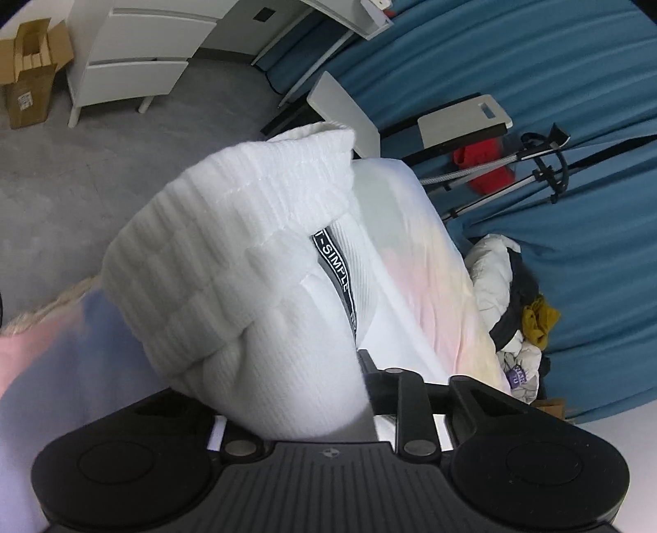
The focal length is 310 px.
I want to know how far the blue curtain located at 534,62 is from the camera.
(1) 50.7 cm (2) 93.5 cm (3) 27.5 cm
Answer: 2
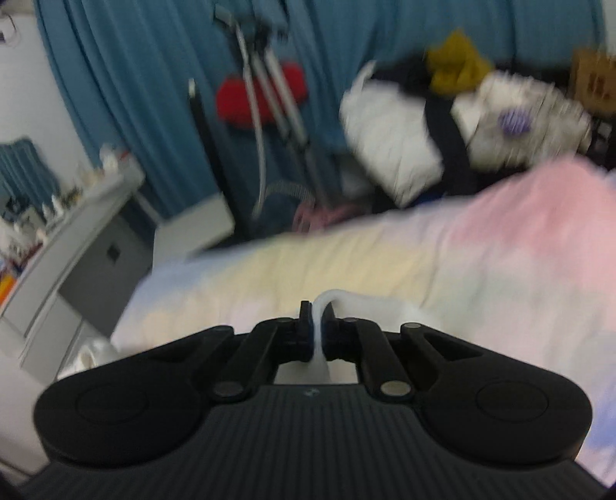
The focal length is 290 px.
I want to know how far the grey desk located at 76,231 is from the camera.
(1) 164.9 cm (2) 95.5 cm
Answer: 2
